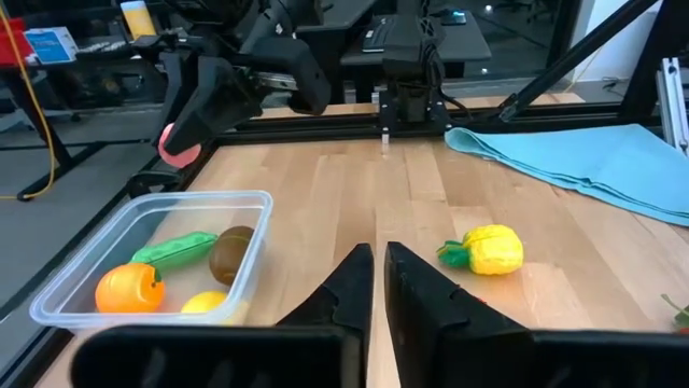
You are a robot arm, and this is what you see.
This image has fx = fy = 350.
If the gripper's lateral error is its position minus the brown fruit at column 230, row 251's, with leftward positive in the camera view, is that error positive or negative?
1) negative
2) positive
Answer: 1
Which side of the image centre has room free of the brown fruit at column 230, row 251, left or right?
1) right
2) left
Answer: 1
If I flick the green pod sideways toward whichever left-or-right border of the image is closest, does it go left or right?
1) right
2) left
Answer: 2
